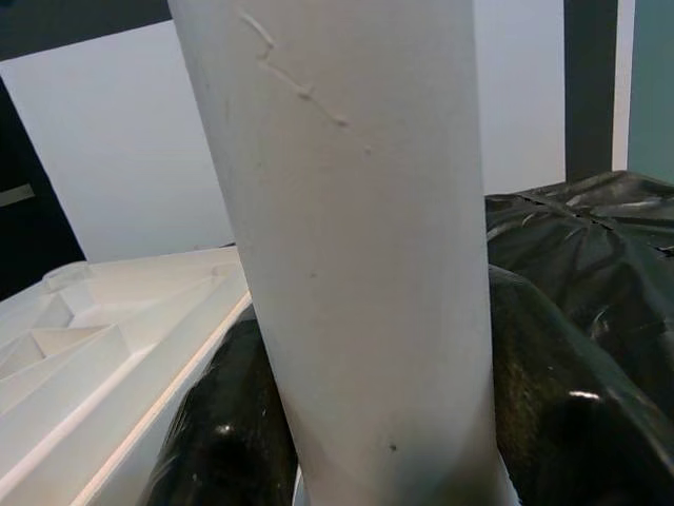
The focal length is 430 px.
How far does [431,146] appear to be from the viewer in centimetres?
5.3

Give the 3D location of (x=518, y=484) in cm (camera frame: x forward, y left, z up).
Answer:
(6.1, -2.7, -3.5)

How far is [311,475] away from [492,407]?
1.21 inches

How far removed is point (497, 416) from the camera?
0.064 metres

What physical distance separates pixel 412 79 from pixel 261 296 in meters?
0.035

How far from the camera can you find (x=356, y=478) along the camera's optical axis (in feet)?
0.214

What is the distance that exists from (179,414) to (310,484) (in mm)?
26

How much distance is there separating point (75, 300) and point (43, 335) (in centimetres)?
8.5

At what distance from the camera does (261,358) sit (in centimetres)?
6.3

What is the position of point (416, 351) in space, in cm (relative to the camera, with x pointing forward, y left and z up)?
(5.8, -1.1, -1.5)

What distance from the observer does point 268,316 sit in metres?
0.061

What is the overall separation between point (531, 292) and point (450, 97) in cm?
3.5

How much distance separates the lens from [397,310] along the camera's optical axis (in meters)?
0.057

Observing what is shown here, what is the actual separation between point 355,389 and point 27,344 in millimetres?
305

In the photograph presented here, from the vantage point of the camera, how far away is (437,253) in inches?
2.22

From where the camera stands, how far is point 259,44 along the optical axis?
0.052 metres

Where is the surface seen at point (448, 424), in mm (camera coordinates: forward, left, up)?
(61, -17, -26)

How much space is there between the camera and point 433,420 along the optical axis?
0.198 ft
